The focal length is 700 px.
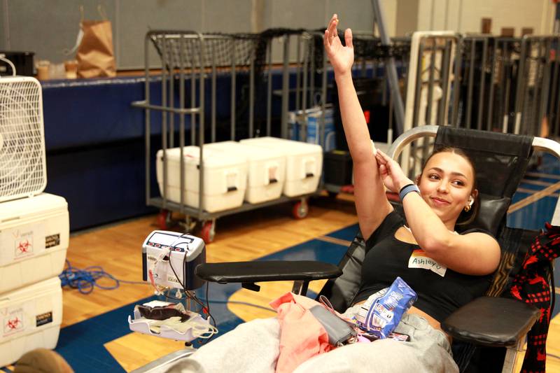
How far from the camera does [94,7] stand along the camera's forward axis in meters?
5.06

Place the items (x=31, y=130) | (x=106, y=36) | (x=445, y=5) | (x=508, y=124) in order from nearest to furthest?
1. (x=31, y=130)
2. (x=106, y=36)
3. (x=508, y=124)
4. (x=445, y=5)

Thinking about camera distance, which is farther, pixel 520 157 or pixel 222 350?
pixel 520 157

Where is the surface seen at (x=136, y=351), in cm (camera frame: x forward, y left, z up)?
(286, 59, -67)

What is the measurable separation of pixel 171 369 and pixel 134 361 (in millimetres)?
1205

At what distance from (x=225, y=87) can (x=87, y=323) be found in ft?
7.38

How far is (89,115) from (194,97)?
68cm

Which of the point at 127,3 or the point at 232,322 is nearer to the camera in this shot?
the point at 232,322

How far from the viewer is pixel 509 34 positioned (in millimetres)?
9773

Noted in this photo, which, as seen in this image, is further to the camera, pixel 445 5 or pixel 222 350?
pixel 445 5

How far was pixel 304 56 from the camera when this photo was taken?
493 centimetres

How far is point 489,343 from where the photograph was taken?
1.60 metres

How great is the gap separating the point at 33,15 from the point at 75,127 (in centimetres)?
105

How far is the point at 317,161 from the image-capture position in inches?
194

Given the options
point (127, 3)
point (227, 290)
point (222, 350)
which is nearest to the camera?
point (222, 350)

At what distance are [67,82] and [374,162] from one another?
8.06ft

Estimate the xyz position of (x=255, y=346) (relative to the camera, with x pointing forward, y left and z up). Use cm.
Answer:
(180, 6, -41)

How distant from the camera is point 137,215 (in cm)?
490

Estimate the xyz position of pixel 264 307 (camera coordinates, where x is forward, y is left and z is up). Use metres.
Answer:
(3.33, 0.07, -0.57)

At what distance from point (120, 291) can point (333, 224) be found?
1811 millimetres

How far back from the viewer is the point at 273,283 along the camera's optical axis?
145 inches

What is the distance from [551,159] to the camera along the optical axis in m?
7.48

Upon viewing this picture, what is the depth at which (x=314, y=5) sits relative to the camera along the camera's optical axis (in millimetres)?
7160
